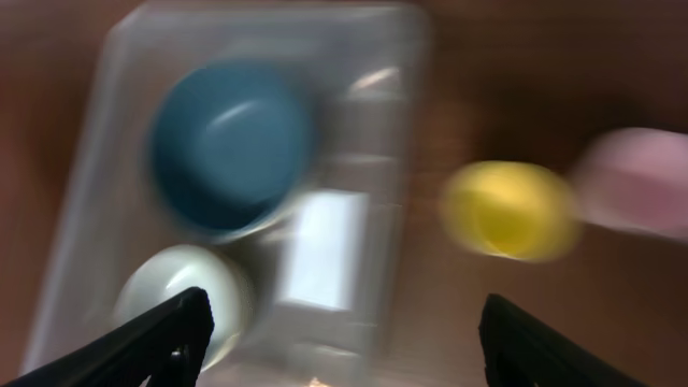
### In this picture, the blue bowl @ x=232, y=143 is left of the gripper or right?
Left.

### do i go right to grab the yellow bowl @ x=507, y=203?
Yes.

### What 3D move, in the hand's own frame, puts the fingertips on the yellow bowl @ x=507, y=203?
0.133 m to the right / 0.053 m down / 0.179 m forward.

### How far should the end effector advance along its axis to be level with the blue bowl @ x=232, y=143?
Approx. 0.301 m.

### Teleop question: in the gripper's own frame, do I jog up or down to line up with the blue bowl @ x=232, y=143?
Down.

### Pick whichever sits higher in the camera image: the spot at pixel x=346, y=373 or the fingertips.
The fingertips.

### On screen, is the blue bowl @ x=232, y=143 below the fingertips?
No.

